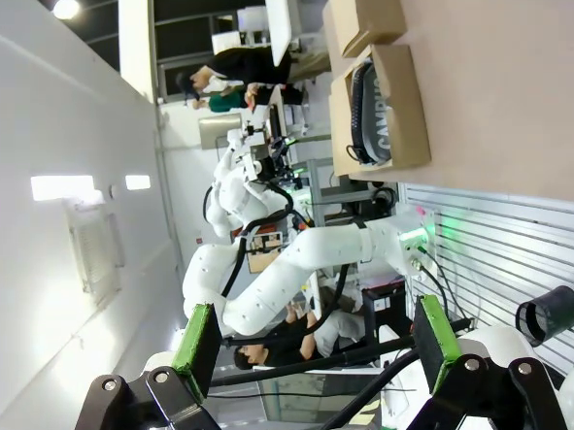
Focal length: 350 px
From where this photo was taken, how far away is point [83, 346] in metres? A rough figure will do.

2.3 metres

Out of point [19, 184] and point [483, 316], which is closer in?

point [483, 316]

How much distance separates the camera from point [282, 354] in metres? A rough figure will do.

2.8 metres

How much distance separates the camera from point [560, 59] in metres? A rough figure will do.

0.3 metres

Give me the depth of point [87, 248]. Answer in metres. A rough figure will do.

2.9 metres

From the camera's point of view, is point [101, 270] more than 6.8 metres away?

no

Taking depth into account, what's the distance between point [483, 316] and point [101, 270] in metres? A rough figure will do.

3.2 metres

